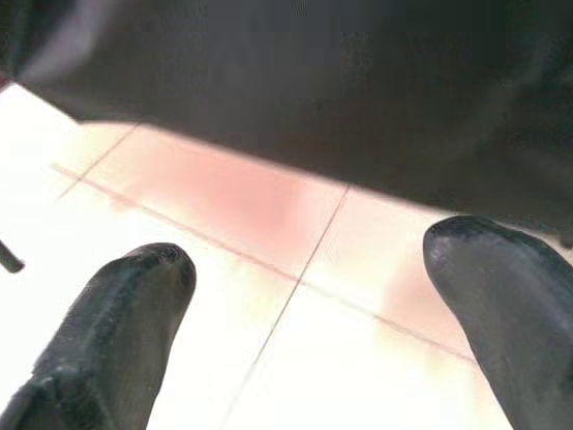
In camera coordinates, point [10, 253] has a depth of 0.747 m.
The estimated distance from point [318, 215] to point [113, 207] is 0.424 m.
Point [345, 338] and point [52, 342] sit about 0.700 m from each other.
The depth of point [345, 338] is 0.719 m.
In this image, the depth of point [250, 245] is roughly 0.819 m.
